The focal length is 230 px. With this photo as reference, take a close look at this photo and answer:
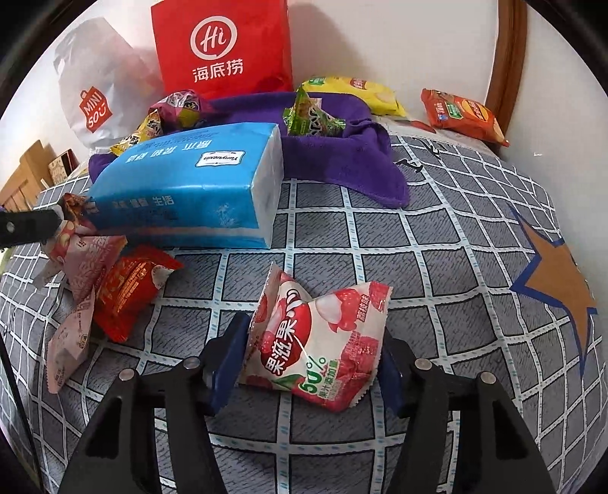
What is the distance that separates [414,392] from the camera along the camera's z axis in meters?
0.06

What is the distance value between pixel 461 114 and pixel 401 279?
1.317ft

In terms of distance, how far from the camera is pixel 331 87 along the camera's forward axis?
12.05 inches

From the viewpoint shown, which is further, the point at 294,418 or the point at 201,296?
the point at 201,296

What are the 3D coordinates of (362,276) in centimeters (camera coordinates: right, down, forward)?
(3.2, 1.0, 13.7)

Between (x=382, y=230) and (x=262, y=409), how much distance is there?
135 mm

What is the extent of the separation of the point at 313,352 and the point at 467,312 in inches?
3.97

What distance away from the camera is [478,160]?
23.8 cm

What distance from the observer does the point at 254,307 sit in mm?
126

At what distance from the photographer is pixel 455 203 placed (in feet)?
0.59

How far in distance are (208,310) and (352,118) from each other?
0.25 meters

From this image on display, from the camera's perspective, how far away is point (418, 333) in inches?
4.48

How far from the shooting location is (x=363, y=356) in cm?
8.5

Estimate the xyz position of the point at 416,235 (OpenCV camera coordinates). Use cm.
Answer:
(7.7, -1.6, 15.6)

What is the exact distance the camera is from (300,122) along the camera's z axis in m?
0.19

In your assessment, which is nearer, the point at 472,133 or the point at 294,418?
the point at 294,418

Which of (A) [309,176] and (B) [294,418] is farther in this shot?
(A) [309,176]

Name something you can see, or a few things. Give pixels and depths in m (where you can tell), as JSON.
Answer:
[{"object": "blue tissue pack", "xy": [182, 182], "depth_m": 0.108}, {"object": "red paper bag", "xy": [220, 46]}, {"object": "white shopping bag", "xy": [99, 99]}, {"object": "grey checked bedspread", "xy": [437, 236], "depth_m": 0.155}, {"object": "red-and-white lychee jelly packet", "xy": [319, 342], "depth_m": 0.089}]
